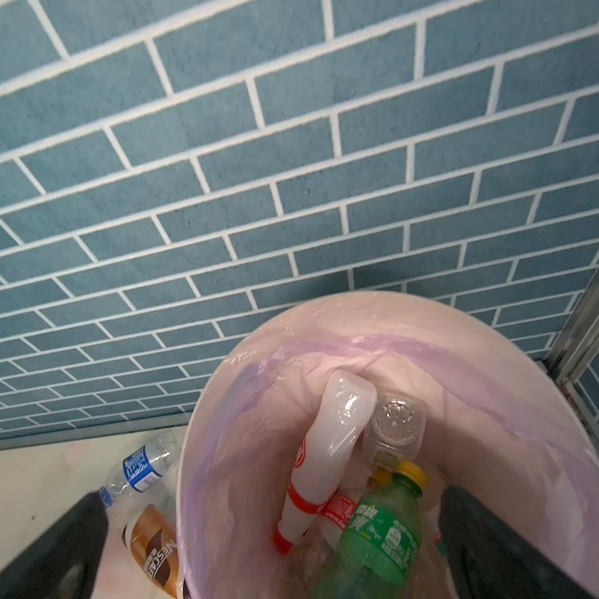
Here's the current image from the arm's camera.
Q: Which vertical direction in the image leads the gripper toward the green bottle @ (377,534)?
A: down
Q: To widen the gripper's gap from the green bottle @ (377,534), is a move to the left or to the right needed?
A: left
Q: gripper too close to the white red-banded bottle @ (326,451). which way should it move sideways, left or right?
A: left
